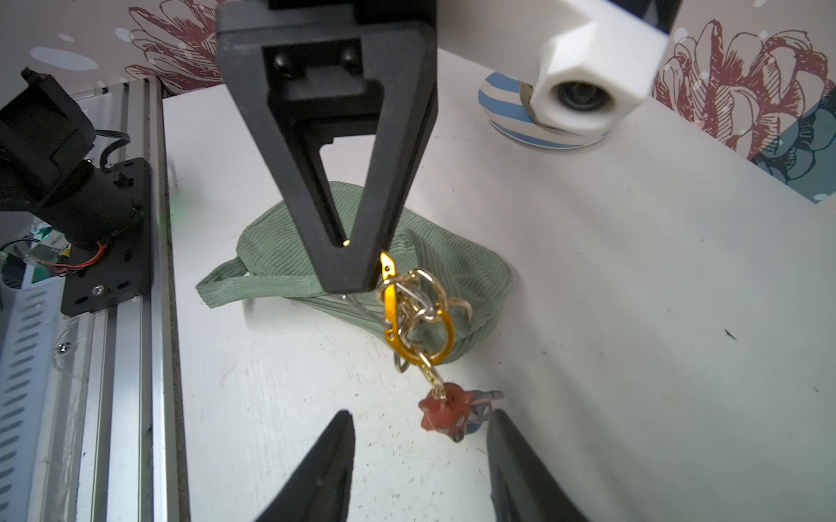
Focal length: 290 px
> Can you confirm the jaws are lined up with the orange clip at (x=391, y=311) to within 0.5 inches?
no
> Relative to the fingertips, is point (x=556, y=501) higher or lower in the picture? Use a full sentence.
In the picture, point (x=556, y=501) appears lower than the fingertips.
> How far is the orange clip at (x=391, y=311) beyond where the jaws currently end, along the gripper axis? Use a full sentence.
For the fingertips to be even with the orange clip at (x=391, y=311), the arm must advance 0.9 inches.
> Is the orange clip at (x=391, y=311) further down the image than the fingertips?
No.
